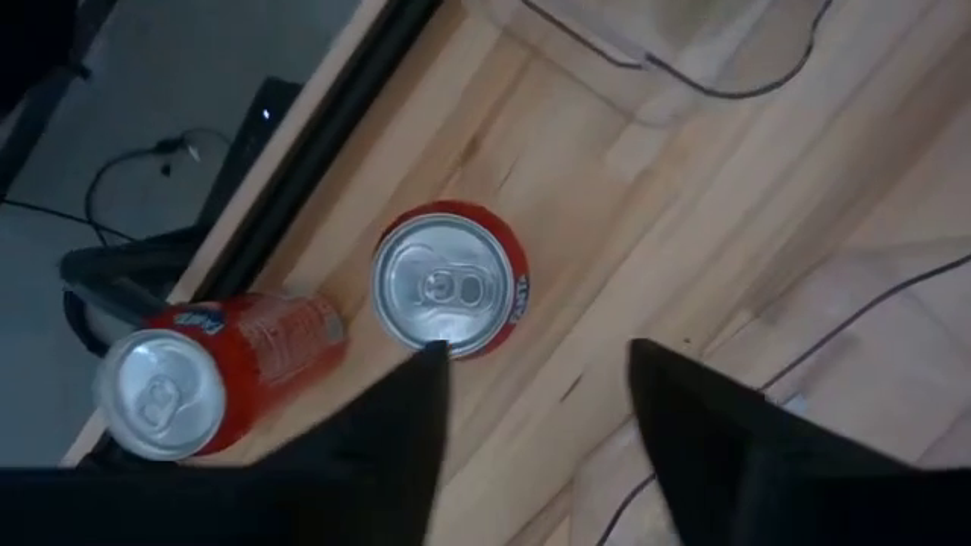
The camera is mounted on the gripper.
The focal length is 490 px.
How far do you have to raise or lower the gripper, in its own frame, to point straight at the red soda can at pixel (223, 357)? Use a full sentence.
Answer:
The gripper's vertical error to the red soda can at pixel (223, 357), expressed in its own frame, is 4.2 cm down.
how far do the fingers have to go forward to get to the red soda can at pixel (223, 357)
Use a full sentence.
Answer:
The approach-axis offset between the TCP and the red soda can at pixel (223, 357) is 7.8 cm.
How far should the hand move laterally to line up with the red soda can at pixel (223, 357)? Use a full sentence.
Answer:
The left/right gap between the gripper fingers and the red soda can at pixel (223, 357) measures 11.8 cm to the left.
